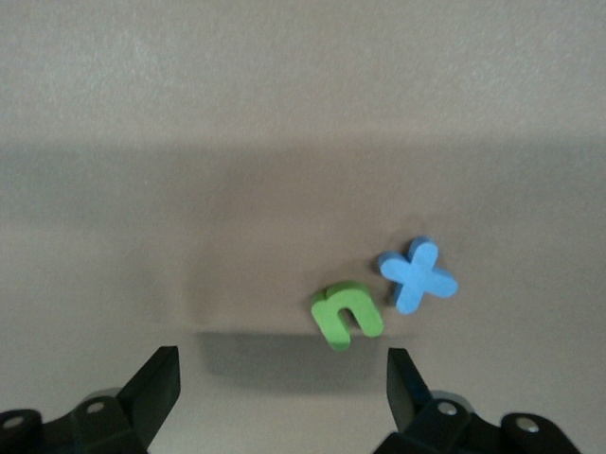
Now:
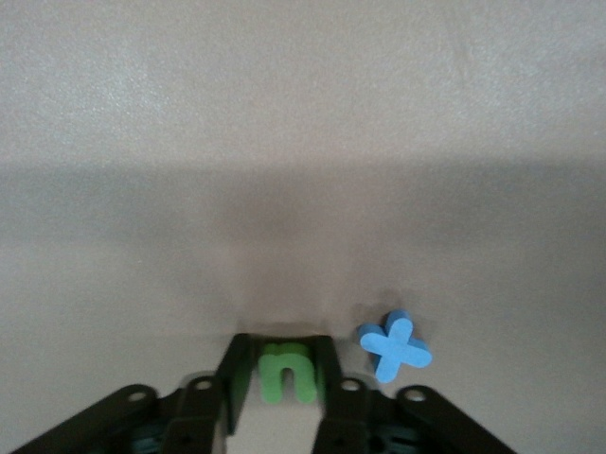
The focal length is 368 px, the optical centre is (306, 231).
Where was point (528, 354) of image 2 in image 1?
[561, 287]
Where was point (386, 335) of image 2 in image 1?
[409, 262]
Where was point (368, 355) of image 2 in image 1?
[389, 283]
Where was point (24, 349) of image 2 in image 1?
[32, 277]
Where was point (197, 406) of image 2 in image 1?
on the gripper
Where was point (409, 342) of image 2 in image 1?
[433, 270]
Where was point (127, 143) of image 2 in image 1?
[131, 50]
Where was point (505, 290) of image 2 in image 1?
[539, 216]
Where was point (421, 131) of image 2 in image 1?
[455, 33]
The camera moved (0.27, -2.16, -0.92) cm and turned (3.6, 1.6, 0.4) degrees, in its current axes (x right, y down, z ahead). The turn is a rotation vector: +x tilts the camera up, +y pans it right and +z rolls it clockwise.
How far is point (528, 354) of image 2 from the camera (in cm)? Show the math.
In image 1: (561, 287)
Lens distortion: small
Without the rotation = (561, 287) rotated by (-3.6, -1.6, -0.4) degrees = (549, 308)
Parallax in y = 308 - 354 = -46 px
Pixels from centre = 308 - 231 = 77 px
Depth = (focal length * move down - pixels from centre * move ahead) / parallax = (368 * (-2.16) - 77 * (-0.92)) / (-46) = (-794.88 - (-70.84)) / (-46) = -724.04 / (-46) = 15.7 cm
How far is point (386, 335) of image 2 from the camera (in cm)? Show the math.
In image 1: (409, 262)
Lens distortion: small
Without the rotation = (409, 262) rotated by (-3.6, -1.6, -0.4) degrees = (399, 284)
Parallax in y = 284 - 335 = -51 px
Pixels from centre = 284 - 231 = 53 px
Depth = (focal length * move down - pixels from centre * move ahead) / parallax = (368 * (-2.16) - 53 * (-0.92)) / (-51) = (-794.88 - (-48.76)) / (-51) = -746.12 / (-51) = 14.6 cm
